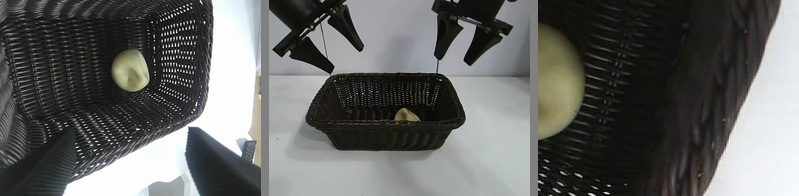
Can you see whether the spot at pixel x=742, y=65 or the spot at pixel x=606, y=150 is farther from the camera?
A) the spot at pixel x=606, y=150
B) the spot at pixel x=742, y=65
A

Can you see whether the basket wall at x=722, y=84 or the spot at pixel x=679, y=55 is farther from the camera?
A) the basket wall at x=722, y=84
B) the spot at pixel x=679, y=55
B

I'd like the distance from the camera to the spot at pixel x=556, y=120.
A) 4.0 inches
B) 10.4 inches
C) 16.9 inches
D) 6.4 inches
B

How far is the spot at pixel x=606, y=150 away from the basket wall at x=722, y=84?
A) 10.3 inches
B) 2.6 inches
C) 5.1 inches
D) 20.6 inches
C

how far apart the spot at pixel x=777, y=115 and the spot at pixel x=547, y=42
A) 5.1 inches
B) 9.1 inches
A

